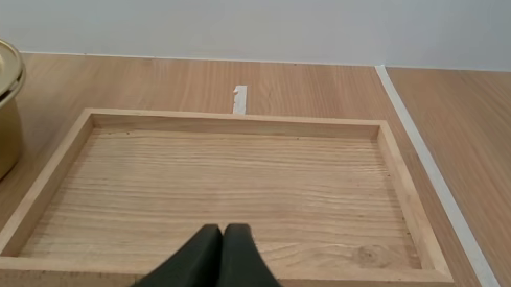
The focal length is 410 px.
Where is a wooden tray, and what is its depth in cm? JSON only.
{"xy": [133, 181], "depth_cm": 29.5}
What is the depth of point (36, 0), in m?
0.435
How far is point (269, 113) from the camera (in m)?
0.393
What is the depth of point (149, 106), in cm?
39.2
